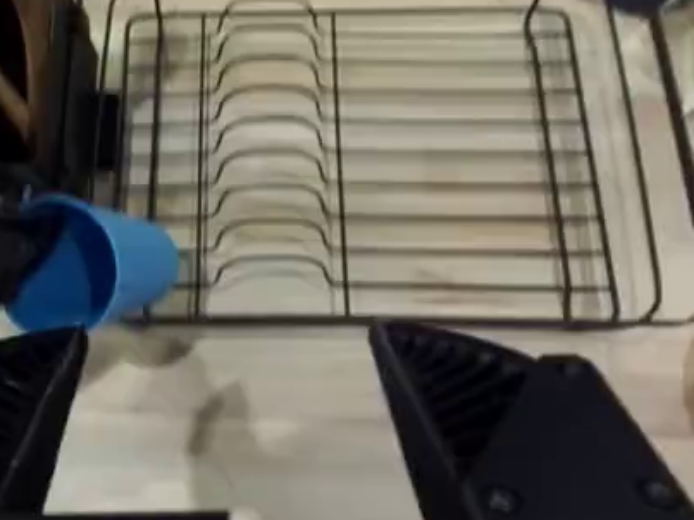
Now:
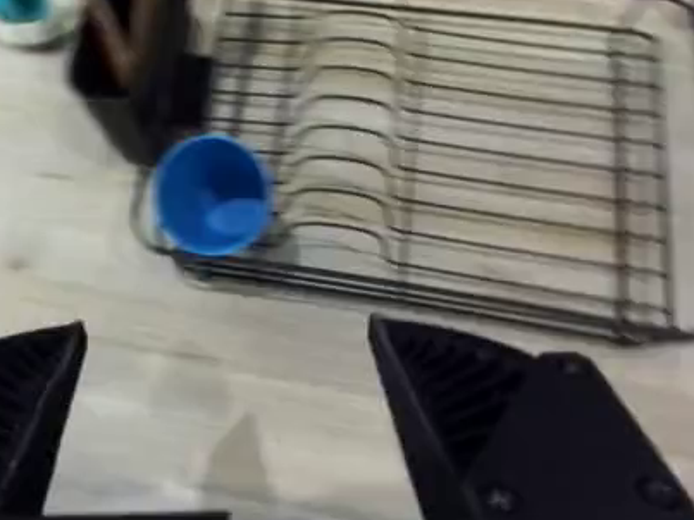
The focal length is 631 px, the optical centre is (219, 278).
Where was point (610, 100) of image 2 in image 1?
[530, 83]
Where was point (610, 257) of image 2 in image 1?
[549, 243]
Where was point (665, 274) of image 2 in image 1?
[605, 253]
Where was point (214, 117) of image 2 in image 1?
[132, 153]
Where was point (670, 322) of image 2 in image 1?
[615, 302]
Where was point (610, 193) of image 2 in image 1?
[541, 178]
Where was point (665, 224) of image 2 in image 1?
[599, 202]
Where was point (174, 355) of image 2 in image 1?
[122, 409]
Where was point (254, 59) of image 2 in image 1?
[166, 85]
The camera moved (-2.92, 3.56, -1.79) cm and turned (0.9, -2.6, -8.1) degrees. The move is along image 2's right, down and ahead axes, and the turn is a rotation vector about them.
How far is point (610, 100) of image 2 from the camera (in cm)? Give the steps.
In image 1: (530, 83)
Lens distortion: small
Without the rotation = (530, 83) rotated by (-0.9, 2.6, 8.1) degrees = (589, 138)
Disparity in y = 138 - 100 = 38 px
Pixels from centre = 138 - 278 = -140 px
Depth = (focal length · move down - pixels from centre · move ahead) / disparity = (631 · 3.56 - (-140) · (-1.79)) / 38 = (2246.36 - 250.6) / 38 = 1995.76 / 38 = 52.5 cm
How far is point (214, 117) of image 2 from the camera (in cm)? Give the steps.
In image 1: (132, 153)
Lens distortion: small
Without the rotation = (132, 153) rotated by (-0.9, 2.6, 8.1) degrees = (179, 155)
Disparity in y = 155 - 117 = 38 px
Pixels from centre = 155 - 278 = -123 px
Depth = (focal length · move down - pixels from centre · move ahead) / disparity = (631 · 3.56 - (-123) · (-1.79)) / 38 = (2246.36 - 220.17) / 38 = 2026.19 / 38 = 53.3 cm
